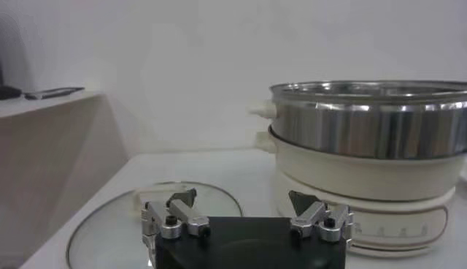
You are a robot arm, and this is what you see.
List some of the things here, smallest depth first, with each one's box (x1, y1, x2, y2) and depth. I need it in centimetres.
1. white electric cooking pot: [272, 170, 455, 257]; 29.6 cm
2. glass lid: [66, 182, 242, 269]; 40.5 cm

